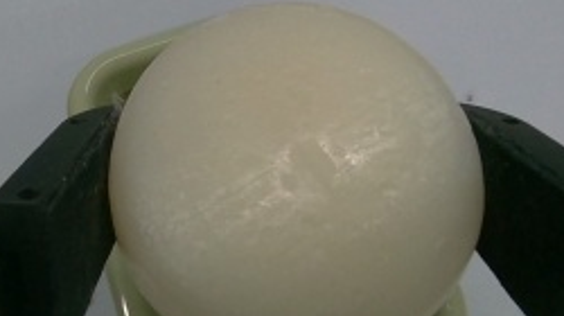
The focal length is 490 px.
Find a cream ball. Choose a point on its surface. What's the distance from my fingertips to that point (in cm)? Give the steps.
Where the fingertips would meet: pixel (276, 141), depth ≈ 11.4 cm
Cream ball: pixel (296, 181), depth ≈ 7.3 cm
Ahead = object depth − fingertip depth = 7.3 − 11.4 = -4.1 cm
Right of the fingertips ≈ 0.0 cm
Down from the fingertips ≈ 0.3 cm
Straight-line distance = √(ahead² + right² + down²) = √((-4.1)² + 0.0² + 0.3²) = 4.1 cm
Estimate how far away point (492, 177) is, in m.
0.085
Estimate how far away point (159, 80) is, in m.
0.086
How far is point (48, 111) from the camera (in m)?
0.185
